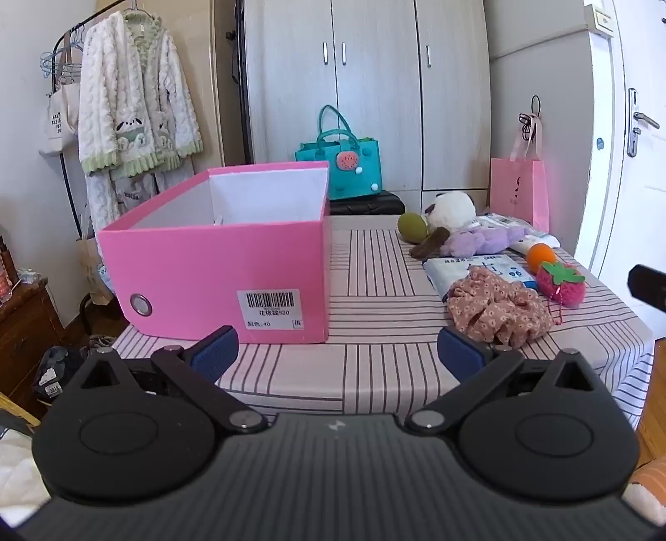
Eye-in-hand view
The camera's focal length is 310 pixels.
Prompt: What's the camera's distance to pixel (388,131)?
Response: Approx. 119.7 cm.

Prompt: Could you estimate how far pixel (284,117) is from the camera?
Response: Approx. 114.1 cm.

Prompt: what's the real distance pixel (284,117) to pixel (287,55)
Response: Approx. 26.6 cm.

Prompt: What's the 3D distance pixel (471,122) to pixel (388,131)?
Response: Approx. 39.1 cm.

